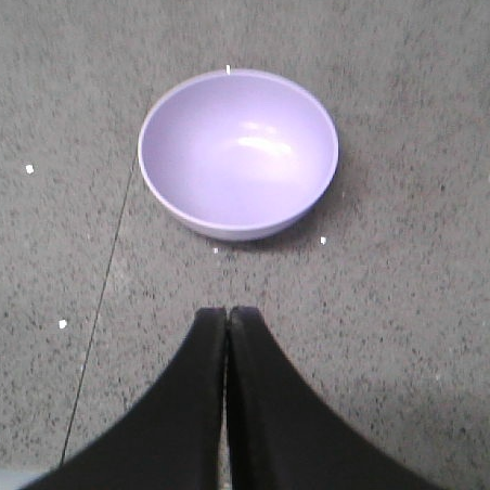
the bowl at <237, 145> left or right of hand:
Right
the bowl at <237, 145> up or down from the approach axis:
Down
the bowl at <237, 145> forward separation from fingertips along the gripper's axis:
11.8 inches
